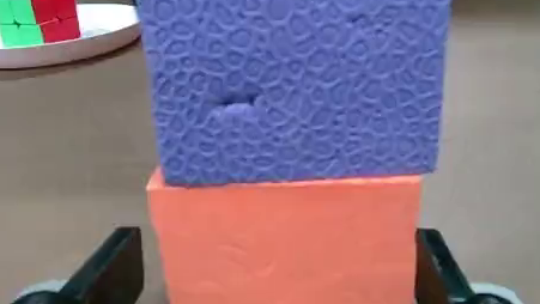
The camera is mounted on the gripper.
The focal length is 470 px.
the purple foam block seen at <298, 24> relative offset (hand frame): right: 1 centimetre, up: 7 centimetres, back: 6 centimetres
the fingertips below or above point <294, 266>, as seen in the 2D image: above
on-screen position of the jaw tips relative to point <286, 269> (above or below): above
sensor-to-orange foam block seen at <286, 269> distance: 11 centimetres
